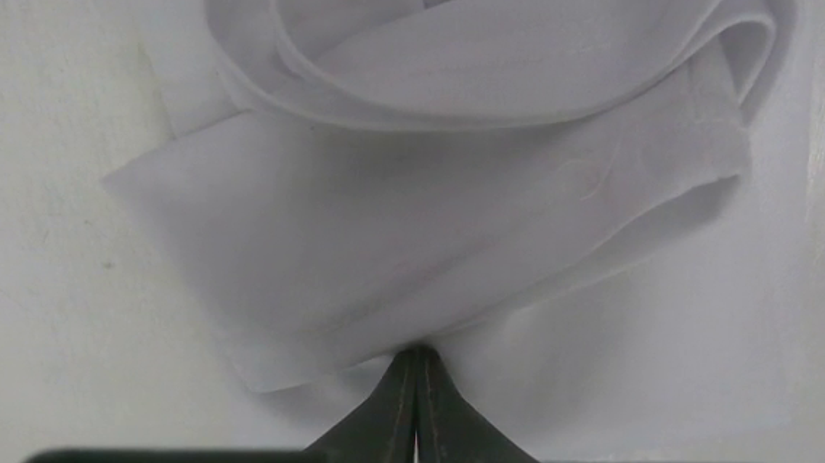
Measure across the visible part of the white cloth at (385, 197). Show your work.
True size ≈ 19.5 cm
Endpoints: (119, 197), (802, 197)
Size in the image = 802 - 119 = 683 px
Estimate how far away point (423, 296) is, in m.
0.15
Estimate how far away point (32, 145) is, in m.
0.18
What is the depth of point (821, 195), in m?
0.16
